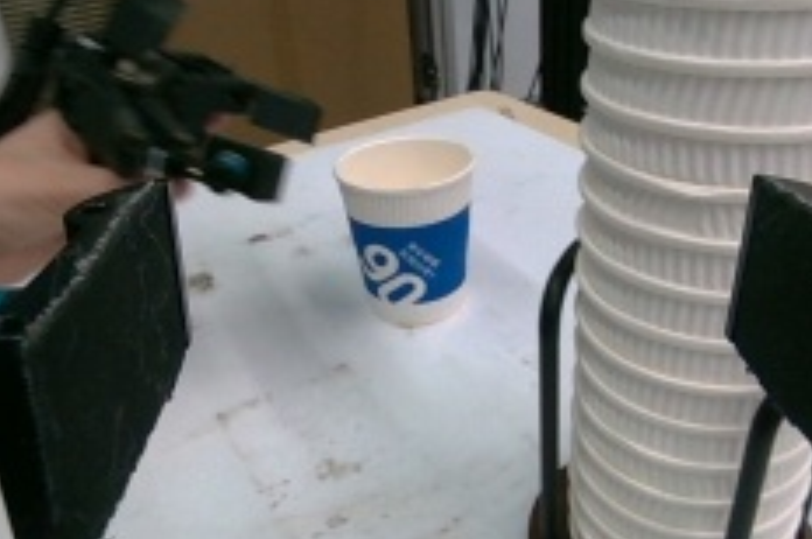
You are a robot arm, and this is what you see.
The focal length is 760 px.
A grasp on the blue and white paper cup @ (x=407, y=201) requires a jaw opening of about 64 mm.
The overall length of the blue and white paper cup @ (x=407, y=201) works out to 108 mm.
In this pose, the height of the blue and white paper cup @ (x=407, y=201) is 90 mm.
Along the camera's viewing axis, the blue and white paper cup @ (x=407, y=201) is 398 mm out.
